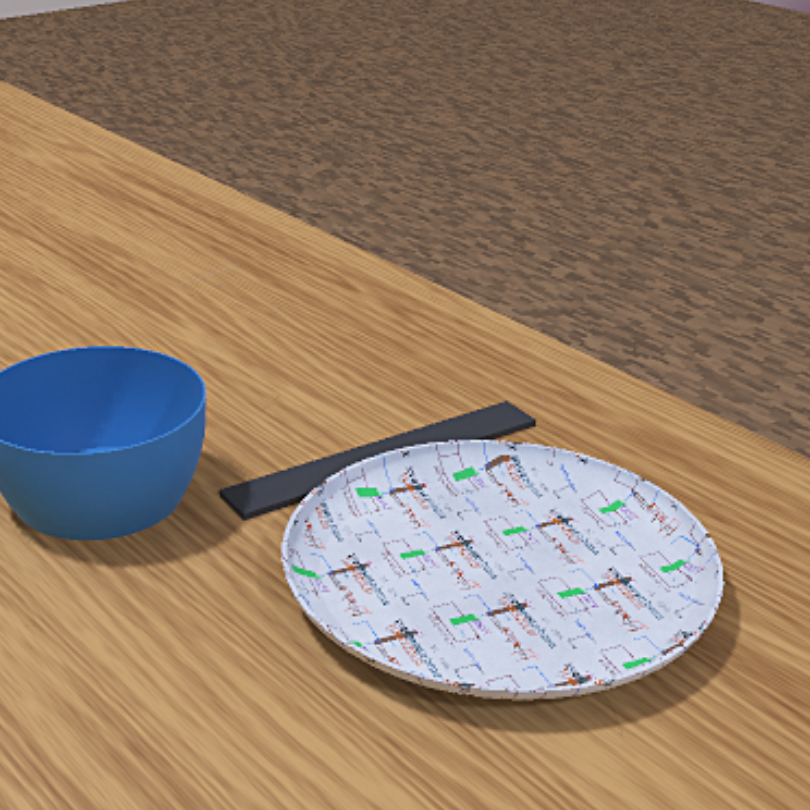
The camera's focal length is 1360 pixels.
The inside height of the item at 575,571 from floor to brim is 1.4 cm.
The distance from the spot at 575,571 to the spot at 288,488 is 15.2 cm.
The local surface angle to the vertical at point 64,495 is 11 deg.
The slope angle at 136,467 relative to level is 86 deg.
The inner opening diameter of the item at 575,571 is 19.3 cm.
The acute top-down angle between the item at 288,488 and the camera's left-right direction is 34 deg.
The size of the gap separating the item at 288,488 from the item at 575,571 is 1.3 cm.
